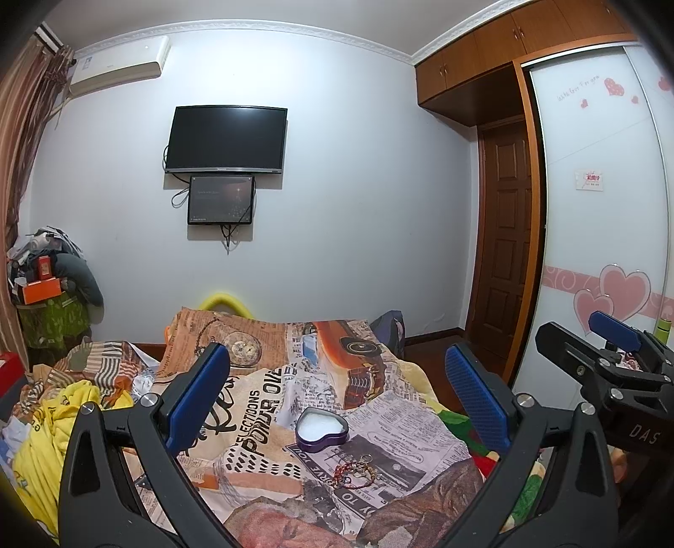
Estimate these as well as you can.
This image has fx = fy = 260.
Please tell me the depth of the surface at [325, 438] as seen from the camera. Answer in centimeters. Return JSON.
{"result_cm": 39.9}
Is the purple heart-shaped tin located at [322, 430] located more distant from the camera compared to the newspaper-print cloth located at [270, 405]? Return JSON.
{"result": false}
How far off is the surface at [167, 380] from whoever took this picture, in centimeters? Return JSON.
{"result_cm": 56.2}
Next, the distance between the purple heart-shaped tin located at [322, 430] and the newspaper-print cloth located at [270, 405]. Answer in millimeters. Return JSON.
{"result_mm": 140}
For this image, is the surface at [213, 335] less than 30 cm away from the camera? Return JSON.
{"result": false}
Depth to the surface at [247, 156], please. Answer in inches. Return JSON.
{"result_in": 52.8}
